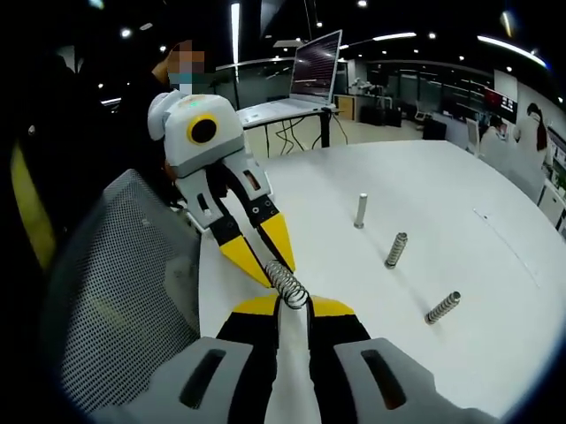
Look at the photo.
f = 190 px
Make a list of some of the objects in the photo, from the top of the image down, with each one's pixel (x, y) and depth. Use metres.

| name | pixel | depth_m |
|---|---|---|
| silver laptop | [314, 70] | 0.465 |
| wooden cabinet | [346, 104] | 4.225 |
| white office chair | [421, 115] | 3.325 |
| metal rod | [358, 223] | 0.285 |
| metal rod | [401, 240] | 0.194 |

